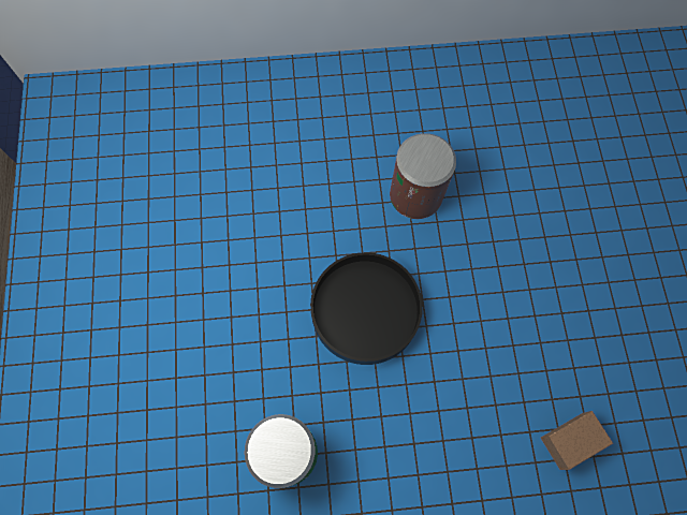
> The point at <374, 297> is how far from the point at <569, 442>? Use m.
0.291 metres
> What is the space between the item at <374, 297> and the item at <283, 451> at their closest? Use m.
0.094 metres
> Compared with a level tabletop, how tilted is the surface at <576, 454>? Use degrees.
0°
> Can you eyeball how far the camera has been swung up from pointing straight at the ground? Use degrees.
19°
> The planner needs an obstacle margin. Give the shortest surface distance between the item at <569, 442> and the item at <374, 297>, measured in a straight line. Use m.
0.195 metres
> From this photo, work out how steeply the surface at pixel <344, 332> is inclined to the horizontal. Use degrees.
0°
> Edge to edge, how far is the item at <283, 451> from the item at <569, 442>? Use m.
0.273 metres
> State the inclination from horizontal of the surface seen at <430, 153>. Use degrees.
0°
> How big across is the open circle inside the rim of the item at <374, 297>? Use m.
0.135 metres
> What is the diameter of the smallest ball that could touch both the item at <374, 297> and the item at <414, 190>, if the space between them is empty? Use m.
0.073 metres
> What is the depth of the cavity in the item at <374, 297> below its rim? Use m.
0.024 metres
